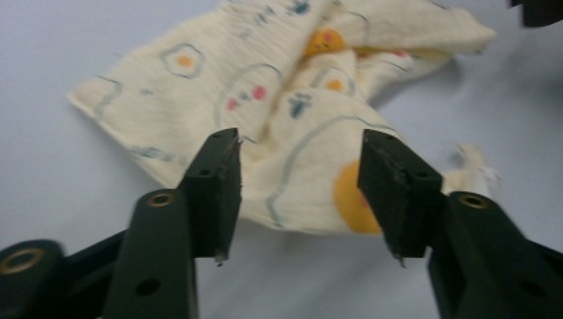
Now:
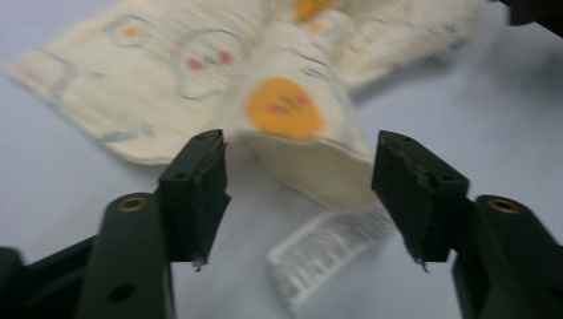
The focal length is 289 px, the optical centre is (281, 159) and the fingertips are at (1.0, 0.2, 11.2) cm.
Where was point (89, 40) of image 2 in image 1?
[142, 64]
